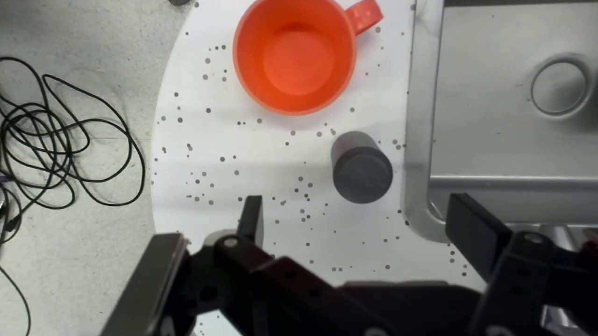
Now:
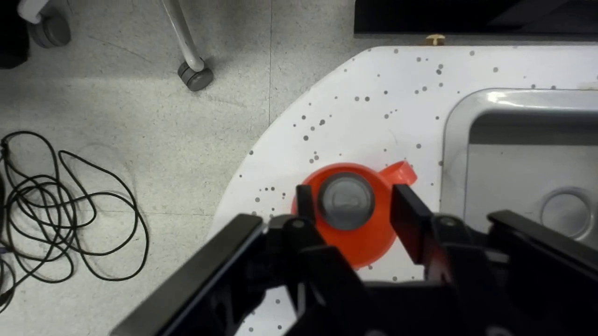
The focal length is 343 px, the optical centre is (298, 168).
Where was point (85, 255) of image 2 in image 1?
[84, 182]
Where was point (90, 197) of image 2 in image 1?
[82, 124]
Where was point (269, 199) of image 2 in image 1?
[220, 60]
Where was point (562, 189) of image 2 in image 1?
[558, 57]
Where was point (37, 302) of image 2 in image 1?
[44, 227]
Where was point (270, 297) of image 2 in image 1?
[228, 168]
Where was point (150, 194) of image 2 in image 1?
[141, 120]
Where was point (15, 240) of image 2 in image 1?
[14, 169]
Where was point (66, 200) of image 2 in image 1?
[58, 128]
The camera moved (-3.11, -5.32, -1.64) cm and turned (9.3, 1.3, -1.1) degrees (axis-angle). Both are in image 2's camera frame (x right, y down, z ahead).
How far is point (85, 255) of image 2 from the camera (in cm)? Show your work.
Same point in image 1: (84, 182)
Lens distortion: small
With the camera's turn undone = (84, 182) rotated by (-9.3, -1.3, 1.1) degrees = (68, 235)
Parallax in y = 235 - 255 = -20 px
Pixels from centre = 235 - 168 = 67 px
Depth = (focal length * move down - pixels from centre * move ahead) / parallax = (343 * (-5.32) - 67 * (-1.64)) / (-20) = (-1824.76 - (-109.88)) / (-20) = -1714.88 / (-20) = 85.7 cm
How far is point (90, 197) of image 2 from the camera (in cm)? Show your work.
Same point in image 1: (82, 124)
Lens distortion: small
With the camera's turn undone = (82, 124) rotated by (-9.3, -1.3, 1.1) degrees = (73, 175)
Parallax in y = 175 - 197 = -22 px
Pixels from centre = 175 - 168 = 7 px
Depth = (focal length * move down - pixels from centre * move ahead) / parallax = (343 * (-5.32) - 7 * (-1.64)) / (-22) = (-1824.76 - (-11.48)) / (-22) = -1813.28 / (-22) = 82.4 cm
